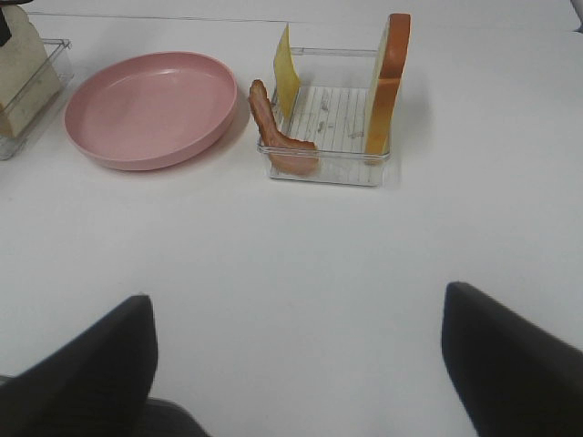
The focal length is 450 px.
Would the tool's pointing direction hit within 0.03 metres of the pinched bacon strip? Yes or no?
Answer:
No
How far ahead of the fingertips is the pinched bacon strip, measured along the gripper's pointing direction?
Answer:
0.347 metres
